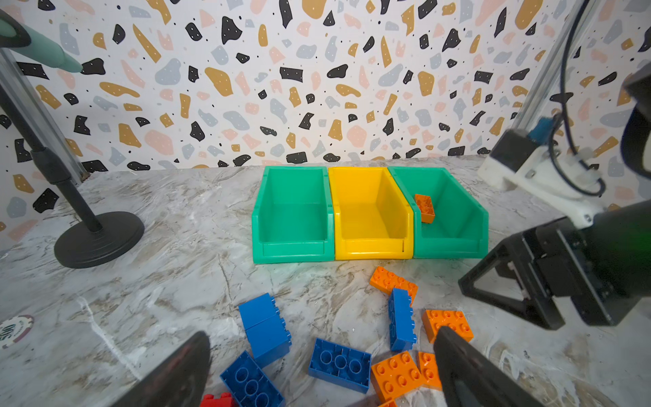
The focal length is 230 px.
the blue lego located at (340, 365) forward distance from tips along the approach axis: 8.8 cm
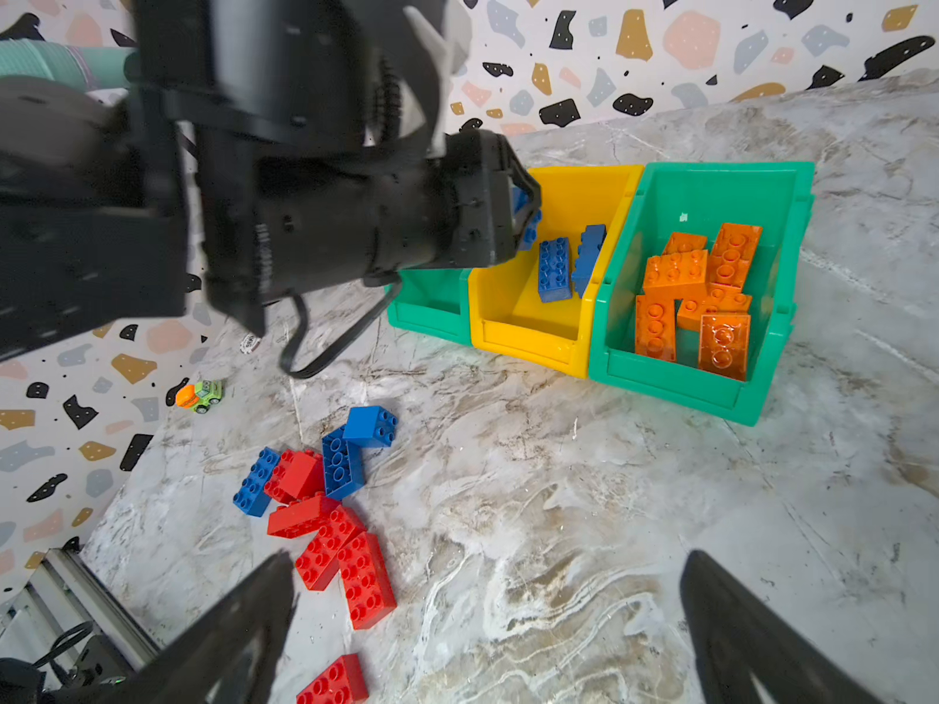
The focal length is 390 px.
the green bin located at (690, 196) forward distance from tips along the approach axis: 30.2 cm
